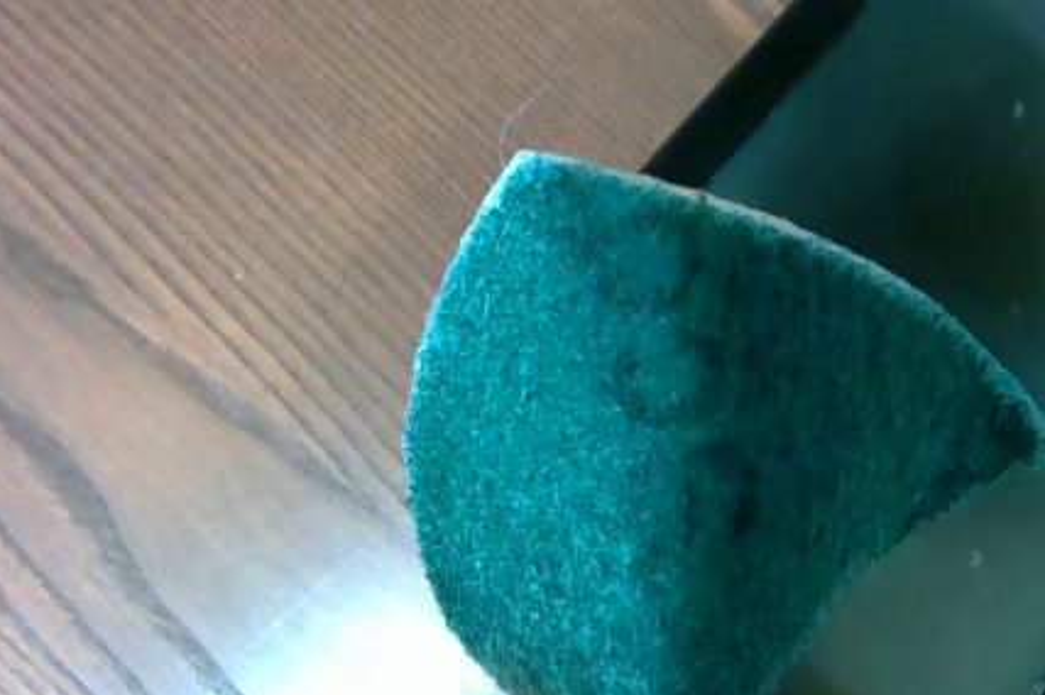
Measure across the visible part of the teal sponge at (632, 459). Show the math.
Physical span ~ 5.1 cm
Opposite edges: (458, 637), (840, 247)
Span in the image = sqrt((840 - 458)**2 + (637 - 247)**2) = 546 px
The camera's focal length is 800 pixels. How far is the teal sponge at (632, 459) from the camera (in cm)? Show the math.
Depth = focal length * physical span / span in the image = 800 * 5.1 / 546 = 7.5 cm
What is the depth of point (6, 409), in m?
0.23
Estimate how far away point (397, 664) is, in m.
0.23
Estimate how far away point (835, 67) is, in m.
0.24
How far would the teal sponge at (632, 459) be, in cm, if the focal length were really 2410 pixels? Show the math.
Depth = focal length * physical span / span in the image = 2410 * 5.1 / 546 = 22.5 cm
